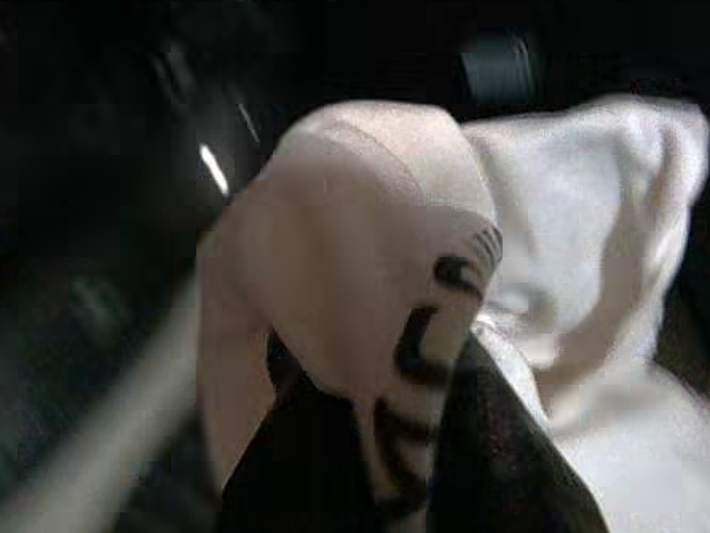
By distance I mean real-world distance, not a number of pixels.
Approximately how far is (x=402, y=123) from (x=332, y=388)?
0.150ft

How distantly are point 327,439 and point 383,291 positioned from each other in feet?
0.051

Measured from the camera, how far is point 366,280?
0.066 meters

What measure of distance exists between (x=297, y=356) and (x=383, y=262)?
1.4 centimetres

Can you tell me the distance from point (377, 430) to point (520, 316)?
0.064 metres

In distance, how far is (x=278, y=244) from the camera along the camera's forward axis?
0.078 meters

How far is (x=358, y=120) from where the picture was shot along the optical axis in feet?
0.315

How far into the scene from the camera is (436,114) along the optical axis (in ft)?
0.330

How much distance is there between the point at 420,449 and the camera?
0.061 meters

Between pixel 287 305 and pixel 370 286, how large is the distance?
0.039ft

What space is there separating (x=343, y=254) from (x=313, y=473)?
0.023 meters

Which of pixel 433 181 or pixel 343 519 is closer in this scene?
pixel 343 519

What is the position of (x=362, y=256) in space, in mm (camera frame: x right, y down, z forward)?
(1, -1, 68)

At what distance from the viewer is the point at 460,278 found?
0.064 metres

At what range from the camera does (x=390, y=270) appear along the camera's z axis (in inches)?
2.59

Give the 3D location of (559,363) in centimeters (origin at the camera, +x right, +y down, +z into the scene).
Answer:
(3.9, 1.9, 12.7)

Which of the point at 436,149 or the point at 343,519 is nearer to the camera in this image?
the point at 343,519

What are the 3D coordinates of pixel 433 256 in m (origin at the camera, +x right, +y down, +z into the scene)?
(0.008, -0.001, 0.066)

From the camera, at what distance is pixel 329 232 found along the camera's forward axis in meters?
0.073

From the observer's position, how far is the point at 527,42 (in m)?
0.298

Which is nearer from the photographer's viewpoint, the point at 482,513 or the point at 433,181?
the point at 482,513
